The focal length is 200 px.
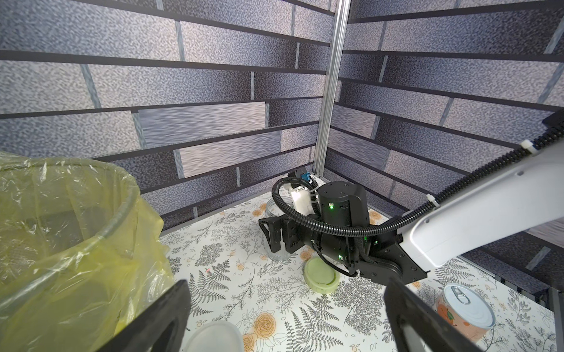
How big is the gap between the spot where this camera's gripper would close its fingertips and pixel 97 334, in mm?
170

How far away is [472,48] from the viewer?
1.542ft

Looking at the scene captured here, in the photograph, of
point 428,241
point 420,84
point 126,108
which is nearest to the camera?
point 428,241

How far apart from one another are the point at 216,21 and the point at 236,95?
6.36 inches

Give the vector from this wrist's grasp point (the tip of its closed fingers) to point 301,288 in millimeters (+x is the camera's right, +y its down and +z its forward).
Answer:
(36, 179, 332)

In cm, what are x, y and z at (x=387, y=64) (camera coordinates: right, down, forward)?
(32.0, -32.1, 61.6)

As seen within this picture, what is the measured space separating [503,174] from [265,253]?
0.442 meters

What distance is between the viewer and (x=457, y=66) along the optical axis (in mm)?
496

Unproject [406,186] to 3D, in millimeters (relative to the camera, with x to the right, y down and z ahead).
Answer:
(409, 36, 670)

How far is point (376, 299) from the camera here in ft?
1.374

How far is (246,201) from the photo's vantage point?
2.201ft

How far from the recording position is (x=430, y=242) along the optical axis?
23.5 centimetres

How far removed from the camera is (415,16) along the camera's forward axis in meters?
0.534

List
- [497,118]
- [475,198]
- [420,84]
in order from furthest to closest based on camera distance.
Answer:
[420,84] → [497,118] → [475,198]

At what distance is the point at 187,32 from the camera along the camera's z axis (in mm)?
436

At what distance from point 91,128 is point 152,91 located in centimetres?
13.2

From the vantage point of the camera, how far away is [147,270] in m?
0.196

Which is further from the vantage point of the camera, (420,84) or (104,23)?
(420,84)

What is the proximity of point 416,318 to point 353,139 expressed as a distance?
76.0 cm

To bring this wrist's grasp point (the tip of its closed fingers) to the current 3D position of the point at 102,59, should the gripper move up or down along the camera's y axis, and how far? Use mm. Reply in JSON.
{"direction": "up", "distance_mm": 251}

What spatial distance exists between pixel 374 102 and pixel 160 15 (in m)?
0.628

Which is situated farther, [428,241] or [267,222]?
[267,222]

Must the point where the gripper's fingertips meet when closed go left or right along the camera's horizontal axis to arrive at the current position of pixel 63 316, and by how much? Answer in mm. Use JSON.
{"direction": "left", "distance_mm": 154}

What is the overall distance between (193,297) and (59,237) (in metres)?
0.231

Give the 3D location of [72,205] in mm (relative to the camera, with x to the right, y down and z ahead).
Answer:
(-290, 39, 269)

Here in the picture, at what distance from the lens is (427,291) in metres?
0.443
